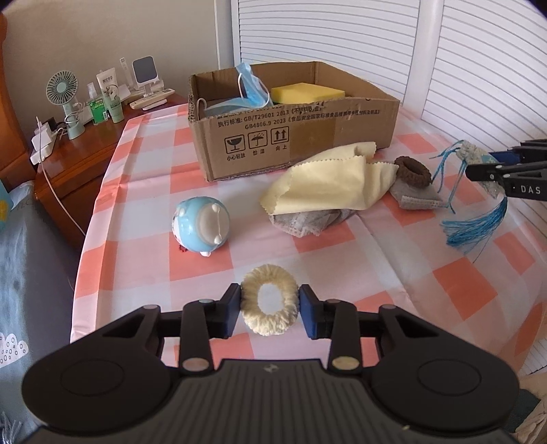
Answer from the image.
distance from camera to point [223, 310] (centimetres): 11
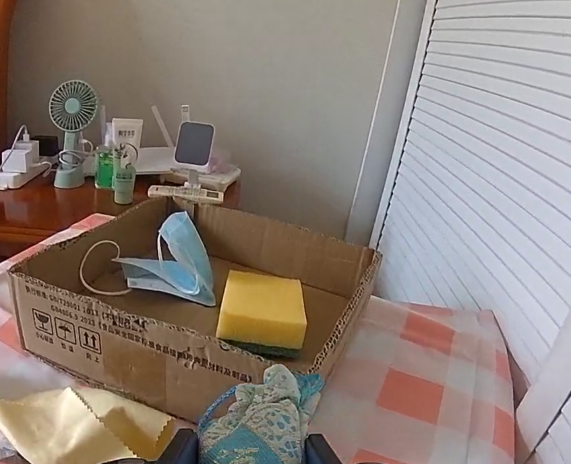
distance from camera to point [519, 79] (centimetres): 59
